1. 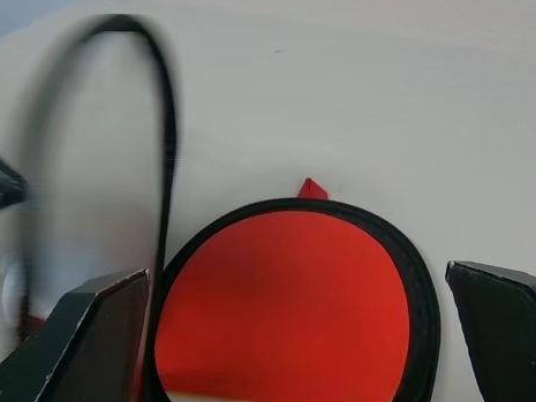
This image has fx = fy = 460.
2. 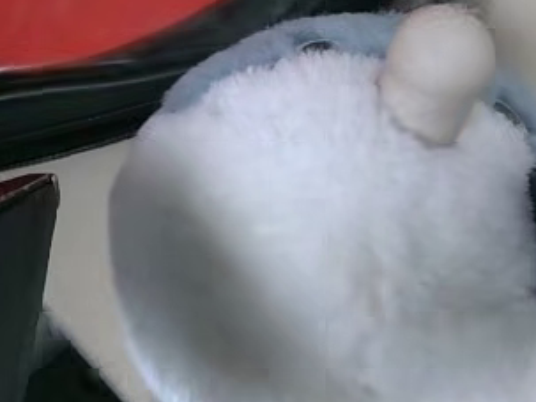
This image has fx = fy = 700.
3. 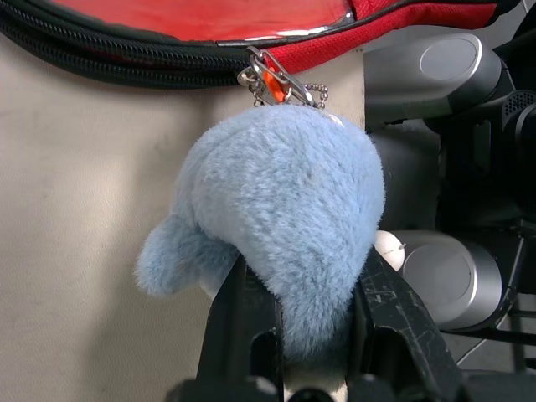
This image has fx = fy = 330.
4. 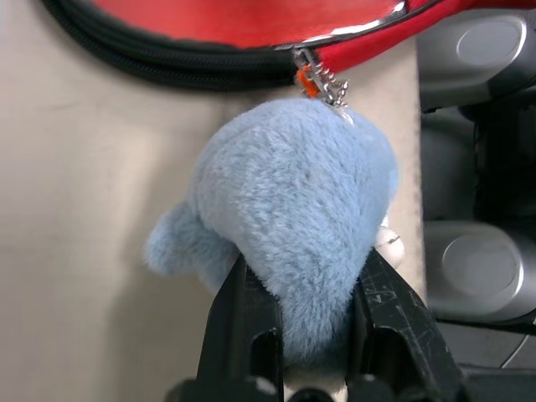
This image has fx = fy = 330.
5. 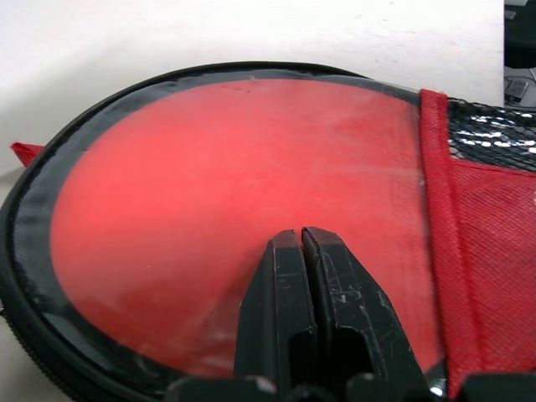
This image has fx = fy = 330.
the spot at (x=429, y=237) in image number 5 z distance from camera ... 0.109m
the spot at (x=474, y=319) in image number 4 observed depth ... 0.319m
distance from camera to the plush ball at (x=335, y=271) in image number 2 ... 0.094m
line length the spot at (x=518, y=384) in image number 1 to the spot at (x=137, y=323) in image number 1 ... 0.071m
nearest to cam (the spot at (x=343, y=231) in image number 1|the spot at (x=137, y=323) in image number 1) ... the spot at (x=137, y=323) in image number 1
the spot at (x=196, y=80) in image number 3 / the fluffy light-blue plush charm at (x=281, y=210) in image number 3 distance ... 0.088m
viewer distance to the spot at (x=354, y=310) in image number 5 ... 0.063m
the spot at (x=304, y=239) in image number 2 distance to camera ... 0.094m
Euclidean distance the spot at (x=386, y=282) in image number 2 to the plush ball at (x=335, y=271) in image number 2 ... 0.007m
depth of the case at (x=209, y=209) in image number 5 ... 0.118m
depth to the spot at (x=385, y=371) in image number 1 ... 0.216m
